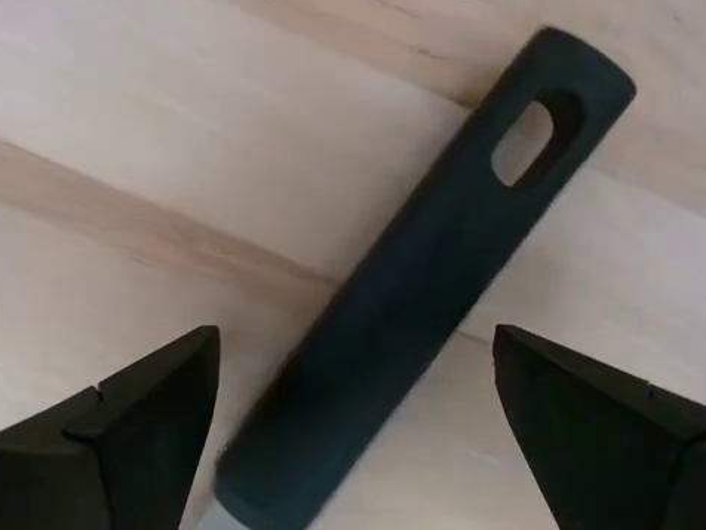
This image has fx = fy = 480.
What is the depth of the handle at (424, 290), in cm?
9.6
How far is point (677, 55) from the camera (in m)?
0.101
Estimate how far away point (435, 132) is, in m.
0.105
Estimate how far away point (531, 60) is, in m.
0.088
